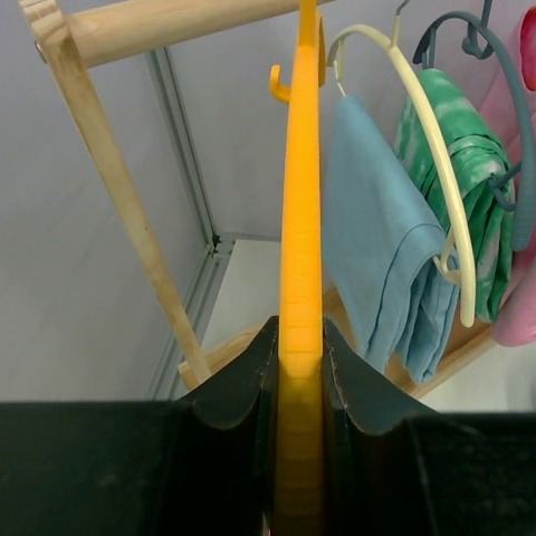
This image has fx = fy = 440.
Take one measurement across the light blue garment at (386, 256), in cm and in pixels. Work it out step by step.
Physical size ≈ 32.7 cm
Opposite edges: (335, 121), (432, 374)
Size in pixels = √((432 − 335)² + (374 − 121)²) = 271 px
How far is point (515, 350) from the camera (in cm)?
72.7
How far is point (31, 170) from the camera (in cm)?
44.6
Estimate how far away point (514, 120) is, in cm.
51.3
